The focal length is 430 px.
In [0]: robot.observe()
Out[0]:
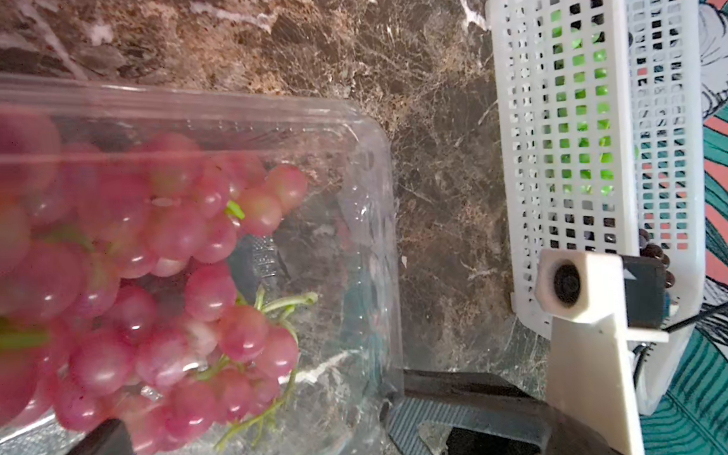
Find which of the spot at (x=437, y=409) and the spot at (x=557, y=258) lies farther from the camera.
the spot at (x=557, y=258)
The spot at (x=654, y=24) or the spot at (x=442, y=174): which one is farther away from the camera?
the spot at (x=654, y=24)
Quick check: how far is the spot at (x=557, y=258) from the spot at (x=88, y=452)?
about 18.6 cm
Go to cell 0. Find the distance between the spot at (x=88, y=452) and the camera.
about 8.1 cm
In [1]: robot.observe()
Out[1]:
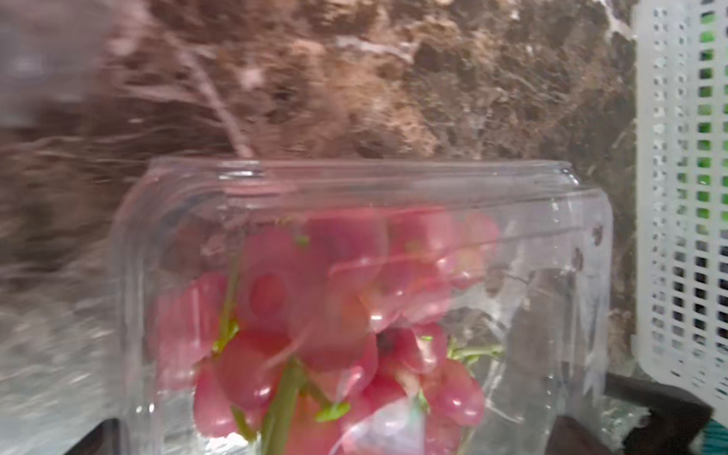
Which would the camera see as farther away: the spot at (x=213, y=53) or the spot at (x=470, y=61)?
the spot at (x=470, y=61)
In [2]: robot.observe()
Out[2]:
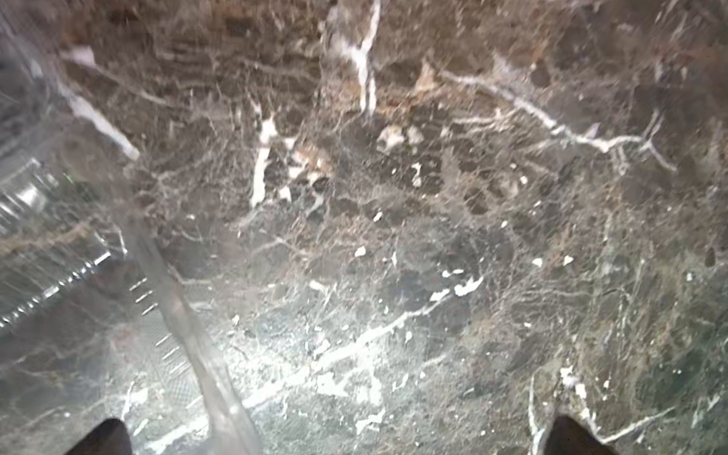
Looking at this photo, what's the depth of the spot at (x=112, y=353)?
about 18.2 cm
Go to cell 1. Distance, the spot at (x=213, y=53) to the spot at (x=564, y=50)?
about 22.3 cm
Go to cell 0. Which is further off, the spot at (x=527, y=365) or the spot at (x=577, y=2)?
the spot at (x=527, y=365)
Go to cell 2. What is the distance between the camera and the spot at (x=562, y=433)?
about 9.7 cm
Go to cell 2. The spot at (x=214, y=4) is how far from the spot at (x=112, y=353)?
about 14.9 cm
